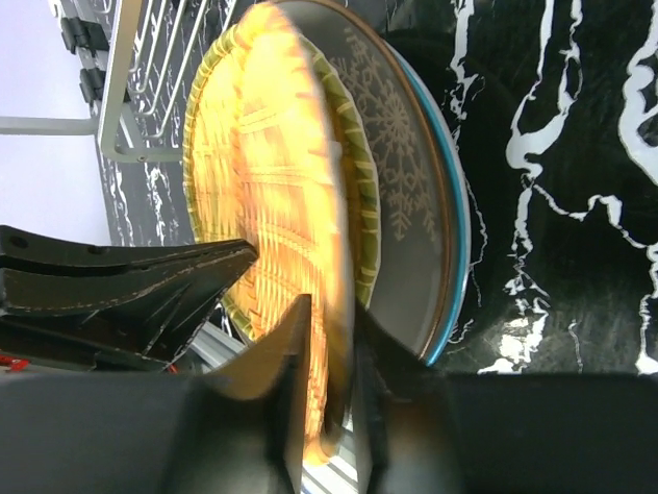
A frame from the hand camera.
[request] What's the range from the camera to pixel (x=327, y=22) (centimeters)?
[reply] 17 cm
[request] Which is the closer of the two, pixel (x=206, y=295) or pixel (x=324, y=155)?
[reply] Pixel (x=324, y=155)
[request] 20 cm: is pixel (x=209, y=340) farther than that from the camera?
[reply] Yep
